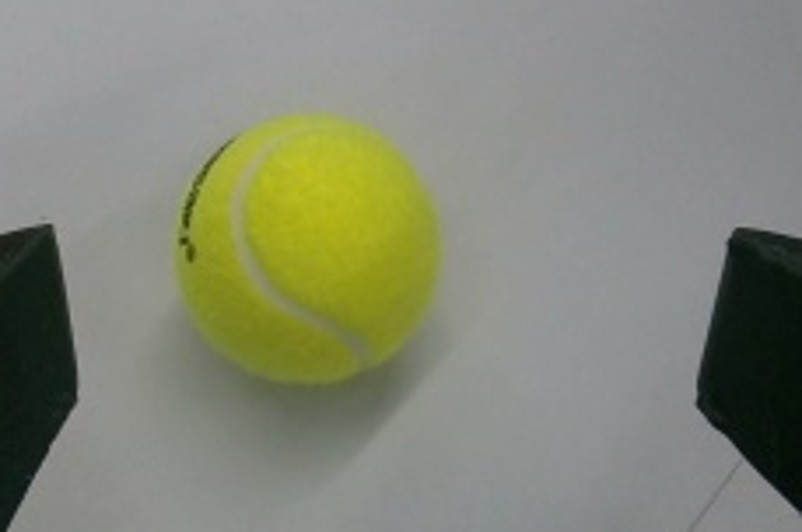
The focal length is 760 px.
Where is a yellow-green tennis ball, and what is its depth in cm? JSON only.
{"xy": [306, 243], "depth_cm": 16.3}
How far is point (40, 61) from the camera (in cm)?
25.1
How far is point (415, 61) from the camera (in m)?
0.268
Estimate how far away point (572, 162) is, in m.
0.257
